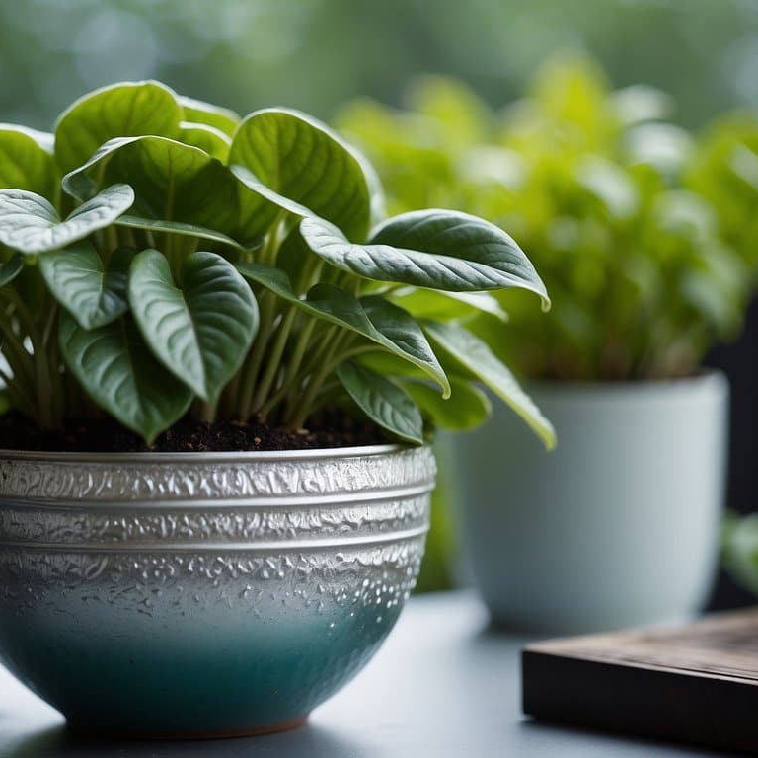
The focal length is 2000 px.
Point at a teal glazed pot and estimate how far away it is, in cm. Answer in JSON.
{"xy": [182, 575], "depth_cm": 67.3}
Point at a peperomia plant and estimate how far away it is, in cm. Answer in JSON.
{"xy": [181, 276], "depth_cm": 67.4}
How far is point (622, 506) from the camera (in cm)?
91.5
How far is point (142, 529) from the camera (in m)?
0.67
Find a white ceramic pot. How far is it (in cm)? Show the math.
Location: (595, 504)
Edges: (471, 572), (726, 433)
Size in pixels = √((726 − 471)² + (572 − 433)²) = 290 px
Actual size ≈ 13.4 cm
Depth = focal length × actual size ÷ size in pixels = 2000 × 13.4 ÷ 290 = 92.4 cm
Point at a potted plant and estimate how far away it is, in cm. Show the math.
Location: (178, 398)
Edges: (72, 109), (293, 724)
Size in pixels = √((293 − 72)² + (724 − 109)²) = 654 px
Actual size ≈ 22.6 cm
Depth = focal length × actual size ÷ size in pixels = 2000 × 22.6 ÷ 654 = 69.1 cm
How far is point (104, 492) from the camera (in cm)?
67.5
